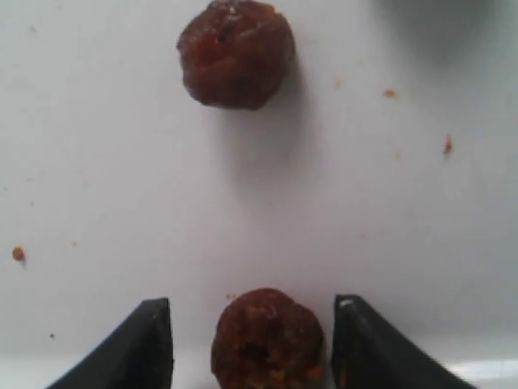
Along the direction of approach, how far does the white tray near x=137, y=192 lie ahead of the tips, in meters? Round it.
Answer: 0.03
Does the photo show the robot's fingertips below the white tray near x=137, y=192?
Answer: yes
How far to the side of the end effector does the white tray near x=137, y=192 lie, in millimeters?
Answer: 35 left
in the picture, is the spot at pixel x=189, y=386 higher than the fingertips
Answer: no
